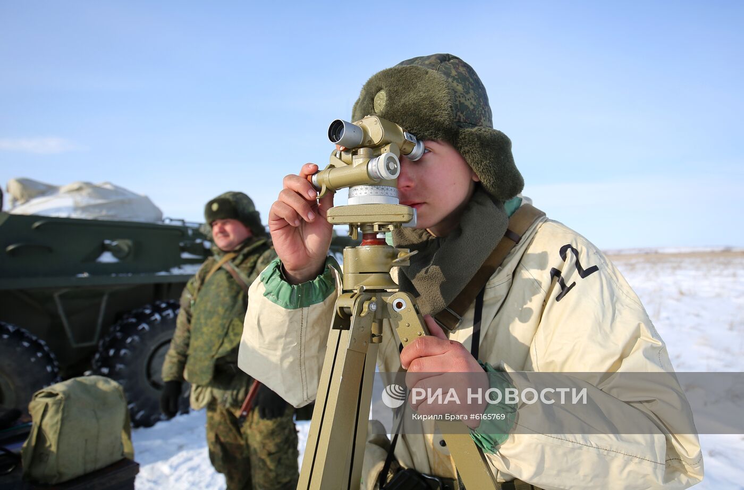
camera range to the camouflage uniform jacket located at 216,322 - 2.69 m
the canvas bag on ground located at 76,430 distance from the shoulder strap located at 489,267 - 1.50 m
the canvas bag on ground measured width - 0.33 m
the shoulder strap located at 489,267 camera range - 1.20 m
